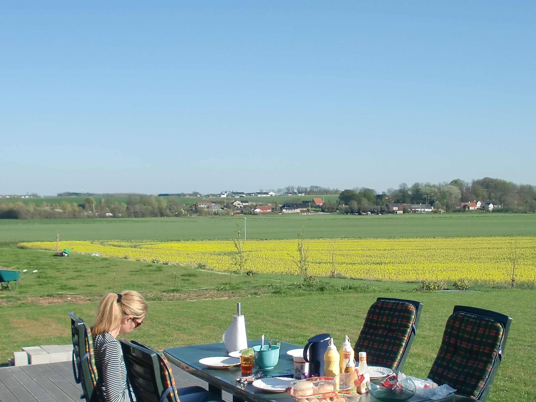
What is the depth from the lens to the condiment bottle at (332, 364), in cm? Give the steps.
Edges: (332, 338), (336, 390)
Actual size parallel to the image plane ≈ 27.3 cm
Apparent size = √((336 − 332)² + (390 − 338)²) = 52 px
Focal length ≈ 700 px
Distance = focal length × actual size ÷ apparent size = 700 × 27.3 ÷ 52 = 367.5 cm
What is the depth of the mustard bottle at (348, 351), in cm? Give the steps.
Edges: (346, 335), (346, 371)
Actual size parallel to the image plane ≈ 19.2 cm
Apparent size = 371 − 335 = 36 px
Distance = focal length × actual size ÷ apparent size = 700 × 19.2 ÷ 36 = 373.3 cm
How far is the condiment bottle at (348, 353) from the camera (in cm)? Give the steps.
Edges: (345, 335), (345, 371)
Actual size parallel to the image plane ≈ 19.0 cm
Apparent size = 371 − 335 = 36 px
Distance = focal length × actual size ÷ apparent size = 700 × 19.0 ÷ 36 = 369.4 cm
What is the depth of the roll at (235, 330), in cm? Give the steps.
Edges: (237, 303), (242, 349)
Actual size parallel to the image plane ≈ 31.6 cm
Apparent size = √((242 − 237)² + (349 − 303)²) = 46 px
Distance = focal length × actual size ÷ apparent size = 700 × 31.6 ÷ 46 = 480.9 cm
